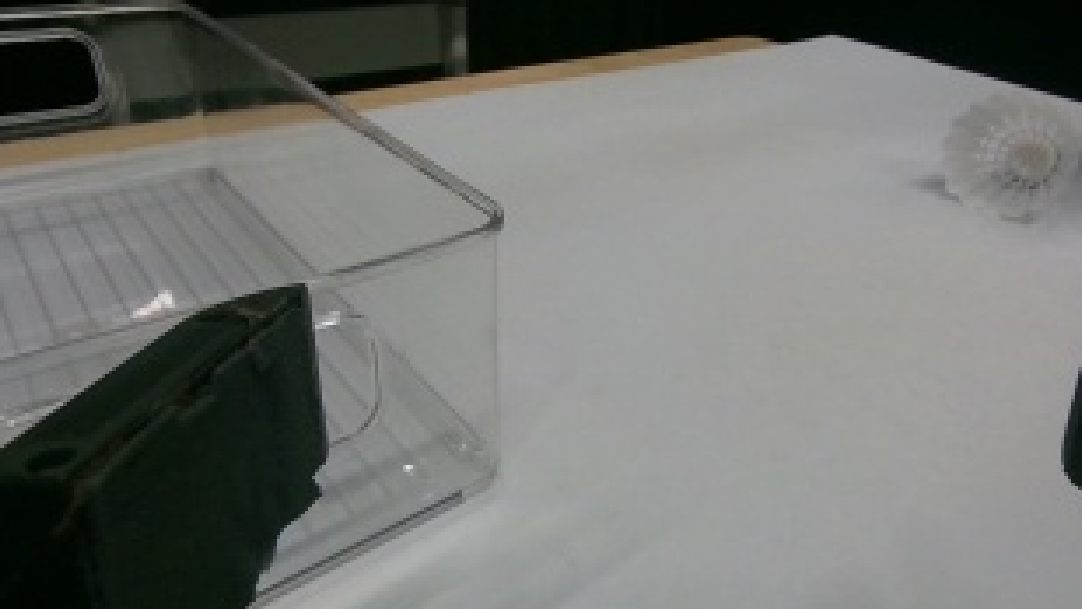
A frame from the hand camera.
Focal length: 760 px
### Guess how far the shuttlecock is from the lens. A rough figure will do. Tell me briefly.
About 396 millimetres from the camera.

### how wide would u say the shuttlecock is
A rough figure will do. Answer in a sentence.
My estimate is 61 millimetres.

